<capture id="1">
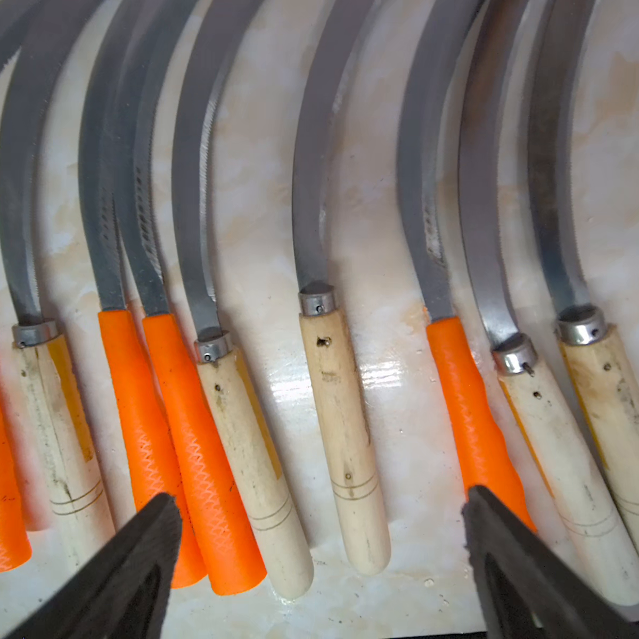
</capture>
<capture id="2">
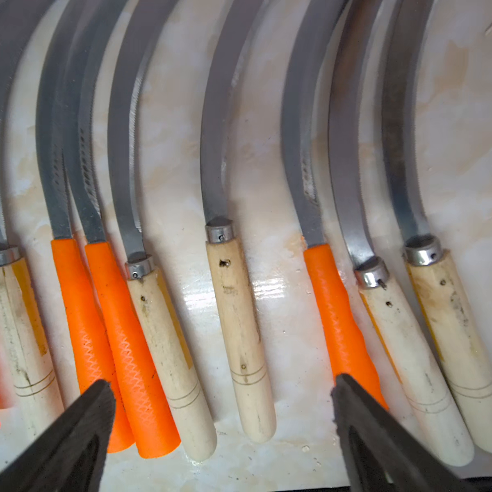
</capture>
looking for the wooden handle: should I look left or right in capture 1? Right.
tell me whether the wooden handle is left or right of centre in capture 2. Right.
